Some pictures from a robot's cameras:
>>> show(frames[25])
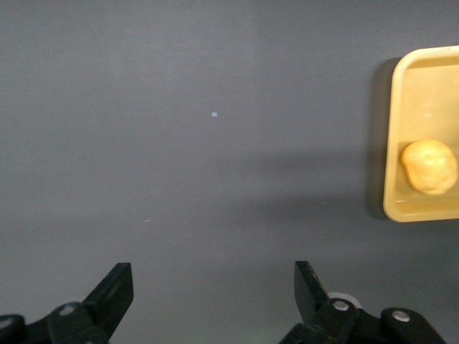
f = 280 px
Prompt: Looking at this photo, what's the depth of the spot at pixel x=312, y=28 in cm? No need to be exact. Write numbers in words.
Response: forty centimetres

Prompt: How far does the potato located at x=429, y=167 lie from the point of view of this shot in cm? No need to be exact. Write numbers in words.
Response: forty-one centimetres

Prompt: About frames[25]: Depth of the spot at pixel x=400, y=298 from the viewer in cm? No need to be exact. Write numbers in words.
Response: fifty-two centimetres

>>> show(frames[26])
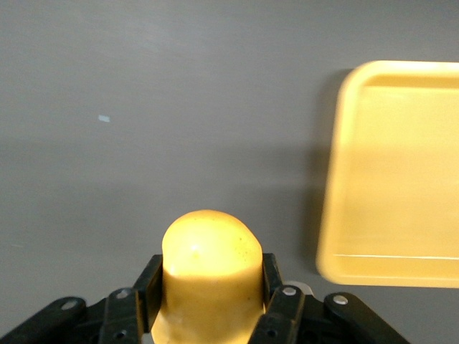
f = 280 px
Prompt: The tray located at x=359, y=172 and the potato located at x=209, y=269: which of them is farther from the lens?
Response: the tray

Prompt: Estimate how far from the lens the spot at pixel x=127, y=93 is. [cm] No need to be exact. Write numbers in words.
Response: thirty-one centimetres

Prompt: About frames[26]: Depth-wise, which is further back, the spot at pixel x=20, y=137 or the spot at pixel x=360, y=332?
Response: the spot at pixel x=20, y=137

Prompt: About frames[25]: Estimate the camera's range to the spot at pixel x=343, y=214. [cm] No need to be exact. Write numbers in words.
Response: forty-eight centimetres

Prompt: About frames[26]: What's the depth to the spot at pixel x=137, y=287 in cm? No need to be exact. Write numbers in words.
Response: twelve centimetres

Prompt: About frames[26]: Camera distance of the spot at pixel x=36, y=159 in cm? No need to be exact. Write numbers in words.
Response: thirty-three centimetres

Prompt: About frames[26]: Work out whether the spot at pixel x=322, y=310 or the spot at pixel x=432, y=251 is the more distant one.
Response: the spot at pixel x=432, y=251

